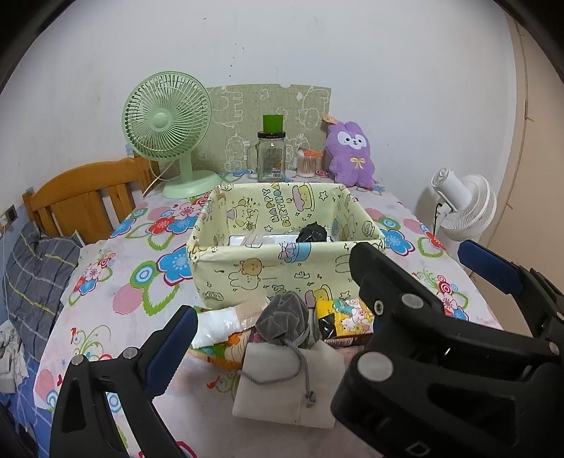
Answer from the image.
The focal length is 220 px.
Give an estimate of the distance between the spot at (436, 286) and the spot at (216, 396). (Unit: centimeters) 33.8cm
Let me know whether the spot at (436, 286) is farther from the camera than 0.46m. no
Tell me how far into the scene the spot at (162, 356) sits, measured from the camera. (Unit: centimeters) 6.8cm
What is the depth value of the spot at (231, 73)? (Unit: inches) 18.8in
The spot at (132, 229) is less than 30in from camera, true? yes
